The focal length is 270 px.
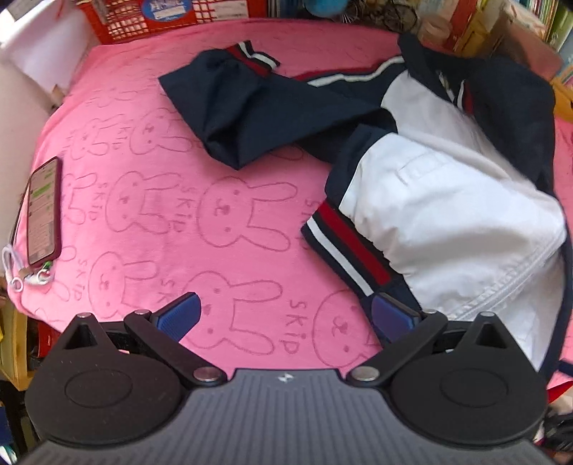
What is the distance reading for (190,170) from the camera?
286 mm

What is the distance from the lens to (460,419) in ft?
0.124

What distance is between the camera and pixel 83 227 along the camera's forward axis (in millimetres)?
268

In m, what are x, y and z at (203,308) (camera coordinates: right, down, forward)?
(-0.085, 0.076, 0.251)

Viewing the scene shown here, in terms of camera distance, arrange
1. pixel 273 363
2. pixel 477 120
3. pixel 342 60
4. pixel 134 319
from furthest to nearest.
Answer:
pixel 342 60
pixel 477 120
pixel 273 363
pixel 134 319

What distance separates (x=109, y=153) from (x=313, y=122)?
27.3 centimetres

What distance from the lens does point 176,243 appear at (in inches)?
10.48

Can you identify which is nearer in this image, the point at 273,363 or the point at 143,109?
the point at 273,363

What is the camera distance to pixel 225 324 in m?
0.248

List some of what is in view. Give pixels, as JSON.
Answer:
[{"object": "jacket", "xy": [447, 200]}, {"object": "phone", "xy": [44, 211]}]

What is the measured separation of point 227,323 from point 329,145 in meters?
0.212

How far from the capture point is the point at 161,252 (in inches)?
10.37

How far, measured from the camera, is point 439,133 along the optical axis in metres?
0.291

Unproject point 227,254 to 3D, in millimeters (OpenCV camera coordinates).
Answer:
(-61, 21, 264)

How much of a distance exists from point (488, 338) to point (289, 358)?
201mm

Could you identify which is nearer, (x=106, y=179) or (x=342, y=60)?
(x=106, y=179)

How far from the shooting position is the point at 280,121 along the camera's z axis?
10.63 inches

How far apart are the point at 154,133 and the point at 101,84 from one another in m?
0.201
